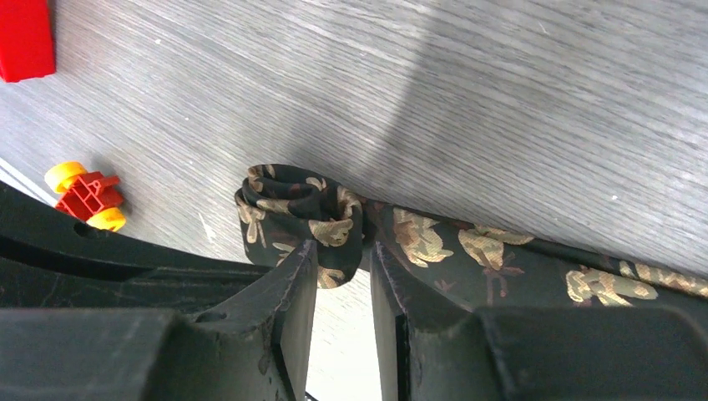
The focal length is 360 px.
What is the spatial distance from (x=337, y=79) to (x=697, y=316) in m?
0.162

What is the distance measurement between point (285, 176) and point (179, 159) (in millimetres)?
107

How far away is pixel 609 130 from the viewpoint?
0.123 metres

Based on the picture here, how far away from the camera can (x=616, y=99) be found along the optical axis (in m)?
0.118

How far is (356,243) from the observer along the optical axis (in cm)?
16.3

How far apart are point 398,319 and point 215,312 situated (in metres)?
0.037

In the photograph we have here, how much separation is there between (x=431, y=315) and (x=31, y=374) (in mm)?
61

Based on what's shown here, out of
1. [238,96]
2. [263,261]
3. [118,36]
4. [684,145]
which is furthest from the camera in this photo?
[118,36]

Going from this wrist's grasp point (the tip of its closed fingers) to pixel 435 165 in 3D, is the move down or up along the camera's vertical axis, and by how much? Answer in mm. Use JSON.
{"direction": "up", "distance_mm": 35}

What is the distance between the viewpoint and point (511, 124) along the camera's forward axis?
137 mm

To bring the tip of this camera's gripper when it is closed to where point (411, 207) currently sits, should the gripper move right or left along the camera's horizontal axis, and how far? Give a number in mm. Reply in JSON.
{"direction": "right", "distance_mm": 33}

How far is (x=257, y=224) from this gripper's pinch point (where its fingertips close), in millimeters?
45

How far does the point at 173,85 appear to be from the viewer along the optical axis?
21.7cm

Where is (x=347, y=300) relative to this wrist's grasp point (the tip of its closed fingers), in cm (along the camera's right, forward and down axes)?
(0.2, 7.4, 4.1)

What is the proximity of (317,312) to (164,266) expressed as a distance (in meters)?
0.141

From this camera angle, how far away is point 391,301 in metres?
0.084

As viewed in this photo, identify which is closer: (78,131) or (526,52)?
(526,52)

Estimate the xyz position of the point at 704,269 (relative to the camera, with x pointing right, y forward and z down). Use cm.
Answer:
(12.5, 12.6, 2.3)

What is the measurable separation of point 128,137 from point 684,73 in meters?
0.305

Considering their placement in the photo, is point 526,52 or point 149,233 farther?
point 149,233

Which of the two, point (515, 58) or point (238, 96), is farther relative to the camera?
point (238, 96)

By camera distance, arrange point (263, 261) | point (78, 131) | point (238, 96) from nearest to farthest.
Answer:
point (263, 261)
point (238, 96)
point (78, 131)

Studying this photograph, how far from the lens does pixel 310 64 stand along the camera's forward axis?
167 mm

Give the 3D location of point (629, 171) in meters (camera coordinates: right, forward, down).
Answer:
(0.098, 0.125, -0.012)

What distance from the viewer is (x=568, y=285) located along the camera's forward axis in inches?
5.43

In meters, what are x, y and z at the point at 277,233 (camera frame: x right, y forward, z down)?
(-0.032, 0.163, 0.013)

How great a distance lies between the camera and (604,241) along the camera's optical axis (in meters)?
0.138
